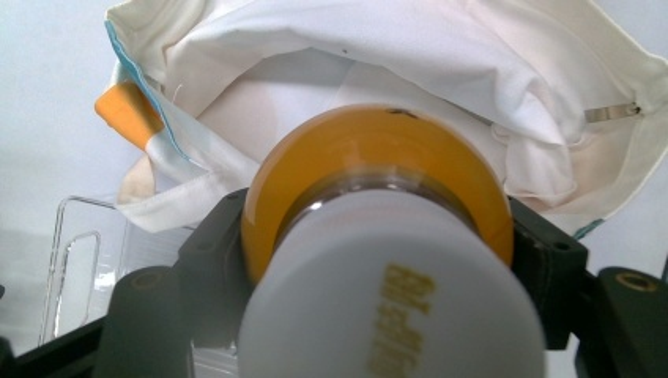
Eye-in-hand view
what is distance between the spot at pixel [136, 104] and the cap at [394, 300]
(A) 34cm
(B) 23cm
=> (B) 23cm
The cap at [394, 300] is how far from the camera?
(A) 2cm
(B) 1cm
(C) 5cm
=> (C) 5cm
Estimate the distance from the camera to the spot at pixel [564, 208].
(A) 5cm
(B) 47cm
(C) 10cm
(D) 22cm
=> (D) 22cm
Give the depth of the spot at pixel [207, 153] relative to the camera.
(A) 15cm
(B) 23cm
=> (B) 23cm
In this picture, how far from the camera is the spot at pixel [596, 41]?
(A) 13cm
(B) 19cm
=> (B) 19cm
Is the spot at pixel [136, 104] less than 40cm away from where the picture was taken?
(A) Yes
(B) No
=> (A) Yes
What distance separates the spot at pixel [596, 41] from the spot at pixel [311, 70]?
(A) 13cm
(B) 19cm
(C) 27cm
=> (B) 19cm
